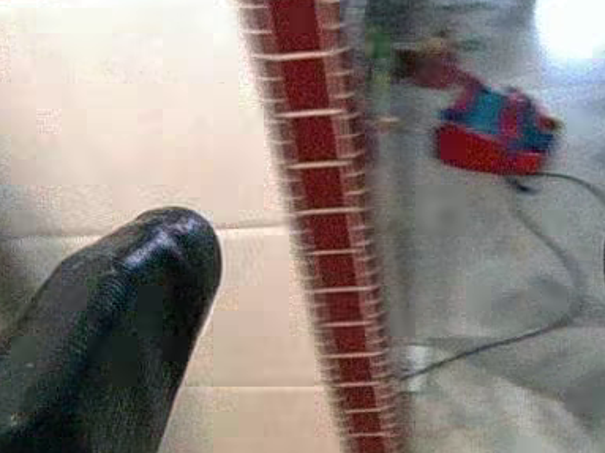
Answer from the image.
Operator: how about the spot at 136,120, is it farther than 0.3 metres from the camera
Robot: Yes
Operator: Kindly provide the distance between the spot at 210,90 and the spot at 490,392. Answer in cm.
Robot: 63.4 centimetres
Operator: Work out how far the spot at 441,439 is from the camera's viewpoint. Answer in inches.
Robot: 34.7 inches
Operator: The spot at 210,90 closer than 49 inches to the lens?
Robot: Yes
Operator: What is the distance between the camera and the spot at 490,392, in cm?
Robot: 91.3 centimetres
